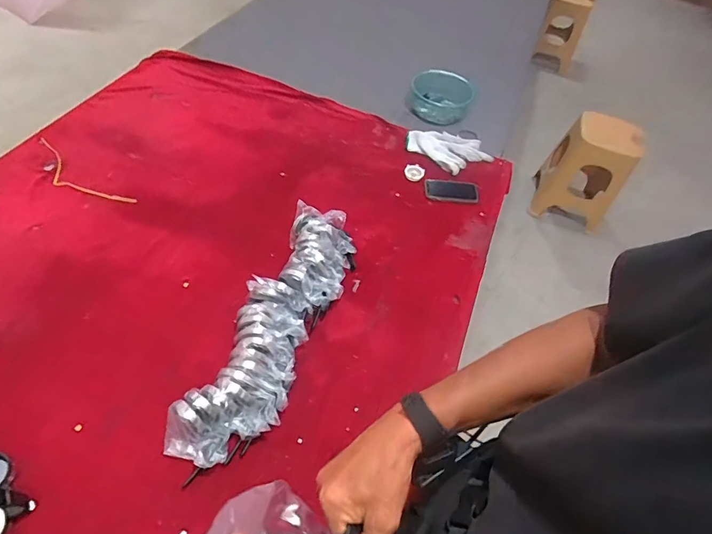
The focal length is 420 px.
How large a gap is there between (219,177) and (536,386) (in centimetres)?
102.5

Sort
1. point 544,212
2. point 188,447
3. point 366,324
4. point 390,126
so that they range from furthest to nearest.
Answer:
point 544,212 > point 390,126 > point 366,324 > point 188,447

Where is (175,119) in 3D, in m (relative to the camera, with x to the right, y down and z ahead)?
(-0.596, -0.489, 1.400)

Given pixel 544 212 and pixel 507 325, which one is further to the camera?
pixel 544 212

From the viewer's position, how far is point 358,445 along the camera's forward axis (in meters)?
0.398

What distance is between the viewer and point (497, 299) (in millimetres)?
1987

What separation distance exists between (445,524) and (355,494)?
98 millimetres

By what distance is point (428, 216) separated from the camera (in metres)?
1.135

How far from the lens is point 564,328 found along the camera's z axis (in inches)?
16.99

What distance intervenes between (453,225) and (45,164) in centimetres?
112.1

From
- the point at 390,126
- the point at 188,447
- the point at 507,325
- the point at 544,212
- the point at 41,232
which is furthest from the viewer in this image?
the point at 544,212

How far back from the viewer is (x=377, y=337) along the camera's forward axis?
0.907 m

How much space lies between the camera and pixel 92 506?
2.192 feet

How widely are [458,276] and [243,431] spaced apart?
603 mm

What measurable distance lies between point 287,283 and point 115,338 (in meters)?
0.386

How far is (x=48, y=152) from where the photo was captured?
1.179 metres

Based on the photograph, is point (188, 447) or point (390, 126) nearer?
point (188, 447)

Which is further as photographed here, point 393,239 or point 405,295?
point 393,239

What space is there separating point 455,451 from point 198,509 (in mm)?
489

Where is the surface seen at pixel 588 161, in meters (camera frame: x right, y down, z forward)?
(1.151, -0.521, 2.088)

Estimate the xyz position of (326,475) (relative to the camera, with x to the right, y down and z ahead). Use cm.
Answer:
(-2.8, 20.0, 40.2)

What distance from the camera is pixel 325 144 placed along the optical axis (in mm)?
1308

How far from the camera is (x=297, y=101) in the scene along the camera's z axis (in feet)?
4.698
